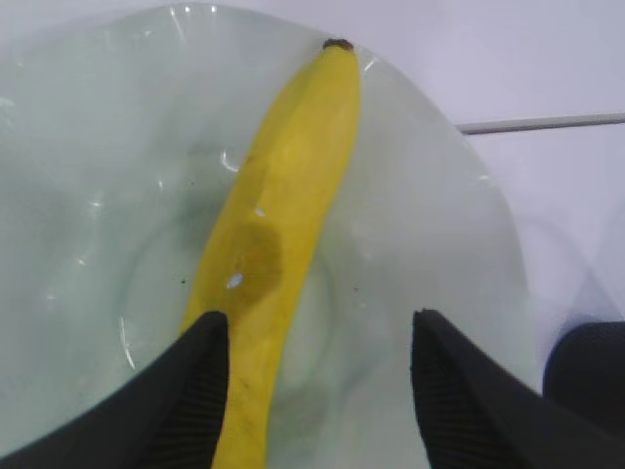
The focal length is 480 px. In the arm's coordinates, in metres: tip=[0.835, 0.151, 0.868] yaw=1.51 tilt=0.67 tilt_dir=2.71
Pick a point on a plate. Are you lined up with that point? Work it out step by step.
Plate: pixel (89, 216)
Going straight down, the gripper lands at: (282, 344)
Error right in the picture ≈ -0.070 m
Error up in the picture ≈ 0.048 m
Picture right, in the arm's axes = (cos(yaw), sin(yaw)) = (cos(1.51), sin(1.51)) = (0.061, 0.998)
Picture up, in the arm's axes = (-sin(yaw), cos(yaw)) = (-0.998, 0.061)
Move = error right × picture right + error up × picture up = -0.070 × (0.061, 0.998) + 0.048 × (-0.998, 0.061) = (-0.052, -0.067) m
Goal = tip + move = (0.835, 0.151) + (-0.052, -0.067) = (0.783, 0.084) m
Distance to move = √((-0.052)² + (-0.067)²) = 0.085 m
Lined up (within 0.02 m)? 0.085 ≥ 0.02, so no
